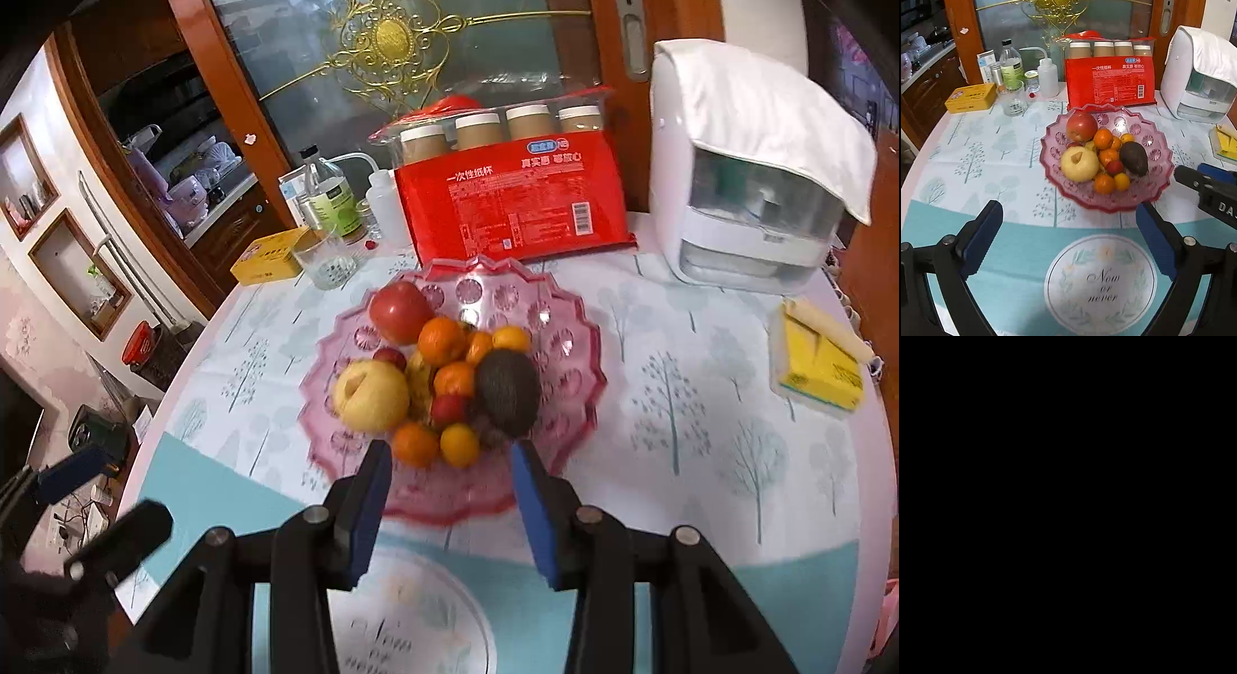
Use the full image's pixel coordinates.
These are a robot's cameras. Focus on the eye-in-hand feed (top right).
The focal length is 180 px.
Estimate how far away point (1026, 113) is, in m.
0.53
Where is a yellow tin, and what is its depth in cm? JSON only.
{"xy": [971, 97], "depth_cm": 52.5}
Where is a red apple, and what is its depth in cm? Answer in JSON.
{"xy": [1081, 126], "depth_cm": 36.9}
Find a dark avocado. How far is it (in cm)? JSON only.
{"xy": [1133, 158], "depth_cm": 34.6}
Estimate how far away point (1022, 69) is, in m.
0.55
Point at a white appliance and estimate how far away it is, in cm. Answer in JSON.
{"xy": [1206, 82], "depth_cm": 37.6}
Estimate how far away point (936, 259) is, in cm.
5.5
